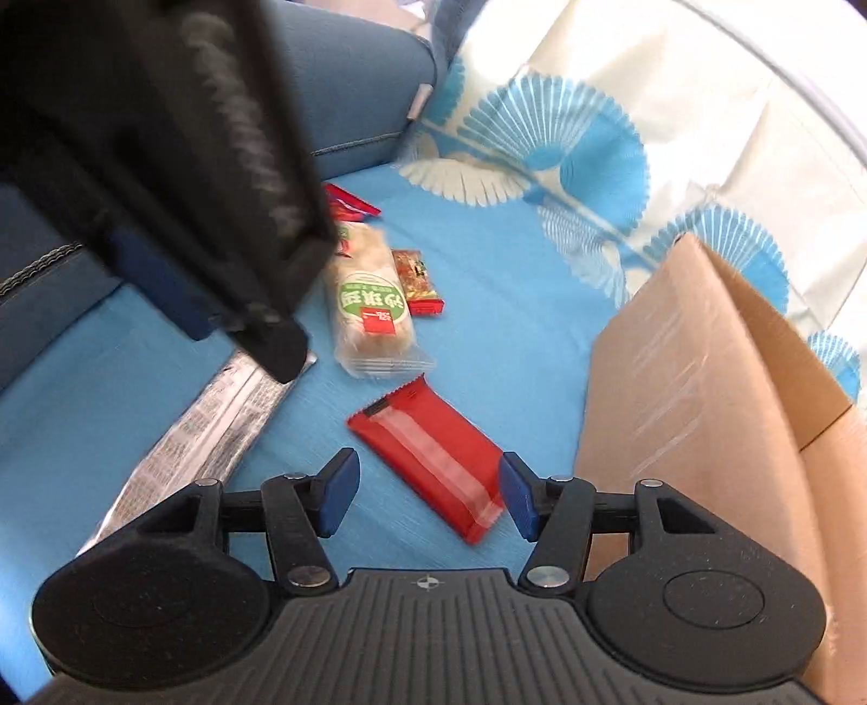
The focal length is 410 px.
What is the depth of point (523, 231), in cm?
42.4
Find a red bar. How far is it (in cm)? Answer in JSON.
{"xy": [428, 450], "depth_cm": 18.8}
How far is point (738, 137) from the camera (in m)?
0.365
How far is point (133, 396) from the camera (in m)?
0.148
